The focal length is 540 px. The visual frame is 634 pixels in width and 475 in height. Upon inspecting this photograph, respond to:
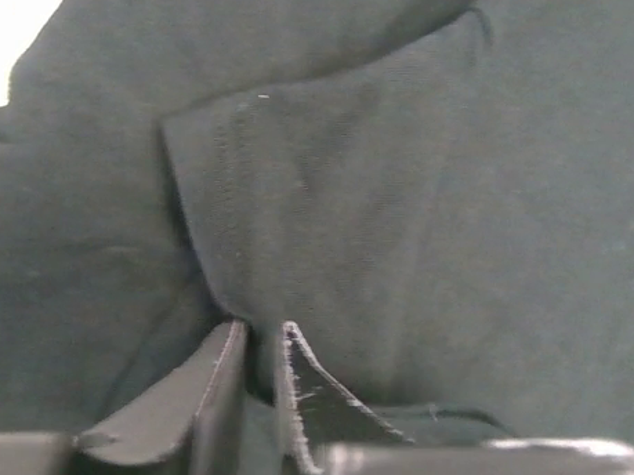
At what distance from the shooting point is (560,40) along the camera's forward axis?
0.621 feet

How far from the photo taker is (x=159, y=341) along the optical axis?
0.154m

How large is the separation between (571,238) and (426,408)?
8.4 centimetres

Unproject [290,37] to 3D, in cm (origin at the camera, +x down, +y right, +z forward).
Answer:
(-5.7, -0.8, 15.2)

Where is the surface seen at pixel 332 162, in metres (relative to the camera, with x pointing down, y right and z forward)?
(-0.023, 0.004, 0.165)

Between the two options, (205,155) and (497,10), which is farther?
(497,10)

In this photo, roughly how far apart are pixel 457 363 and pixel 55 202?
147 millimetres

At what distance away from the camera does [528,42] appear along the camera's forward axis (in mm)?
184

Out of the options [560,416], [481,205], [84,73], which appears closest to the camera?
[84,73]

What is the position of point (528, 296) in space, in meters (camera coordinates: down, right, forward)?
(0.022, 0.079, 0.206)

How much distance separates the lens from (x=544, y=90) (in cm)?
19.1

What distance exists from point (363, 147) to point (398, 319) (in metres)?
0.060

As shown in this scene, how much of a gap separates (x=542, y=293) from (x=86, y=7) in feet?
0.591

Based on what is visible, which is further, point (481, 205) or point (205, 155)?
point (481, 205)

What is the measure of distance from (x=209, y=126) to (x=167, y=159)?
14mm

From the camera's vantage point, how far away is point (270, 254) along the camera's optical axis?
0.526 ft

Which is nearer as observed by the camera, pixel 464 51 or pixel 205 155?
pixel 205 155

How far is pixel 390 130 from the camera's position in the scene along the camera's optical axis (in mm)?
170

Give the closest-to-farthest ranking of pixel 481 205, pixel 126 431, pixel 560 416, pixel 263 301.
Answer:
pixel 126 431 < pixel 263 301 < pixel 481 205 < pixel 560 416

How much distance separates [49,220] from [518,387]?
178 millimetres

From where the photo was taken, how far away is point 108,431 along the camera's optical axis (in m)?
0.073

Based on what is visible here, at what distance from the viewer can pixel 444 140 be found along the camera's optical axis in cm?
17.8

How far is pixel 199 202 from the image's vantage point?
149mm
